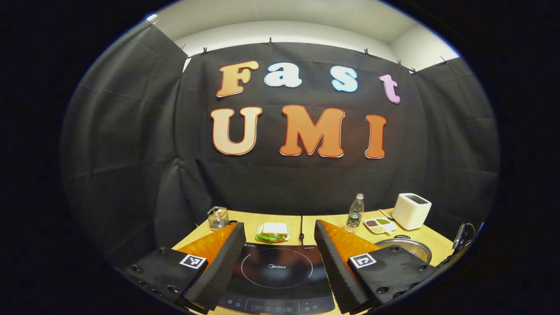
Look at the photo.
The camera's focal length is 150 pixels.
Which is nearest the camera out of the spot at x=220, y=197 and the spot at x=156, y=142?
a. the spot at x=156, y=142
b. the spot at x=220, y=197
a
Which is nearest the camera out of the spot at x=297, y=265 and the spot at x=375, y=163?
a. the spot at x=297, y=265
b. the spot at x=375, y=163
a
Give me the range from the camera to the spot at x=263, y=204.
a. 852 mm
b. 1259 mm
a
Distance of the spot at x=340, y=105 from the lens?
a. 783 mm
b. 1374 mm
a
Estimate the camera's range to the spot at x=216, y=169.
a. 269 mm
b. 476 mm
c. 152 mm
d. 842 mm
d
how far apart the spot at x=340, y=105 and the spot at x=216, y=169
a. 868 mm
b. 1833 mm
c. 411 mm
a
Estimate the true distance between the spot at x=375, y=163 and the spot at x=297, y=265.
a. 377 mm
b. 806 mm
b
